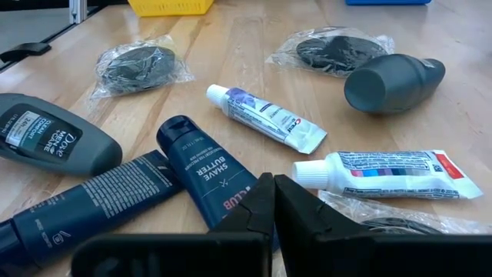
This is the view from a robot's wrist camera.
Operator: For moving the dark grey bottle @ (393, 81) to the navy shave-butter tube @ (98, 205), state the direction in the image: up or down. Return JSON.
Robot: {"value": "down"}
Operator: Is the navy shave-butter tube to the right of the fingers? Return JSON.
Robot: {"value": false}
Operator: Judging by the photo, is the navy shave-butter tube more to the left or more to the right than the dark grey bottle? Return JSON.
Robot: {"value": "left"}
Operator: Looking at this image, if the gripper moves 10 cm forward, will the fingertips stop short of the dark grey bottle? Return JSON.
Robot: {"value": false}
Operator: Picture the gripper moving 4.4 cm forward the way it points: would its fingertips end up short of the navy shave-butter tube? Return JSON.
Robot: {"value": false}
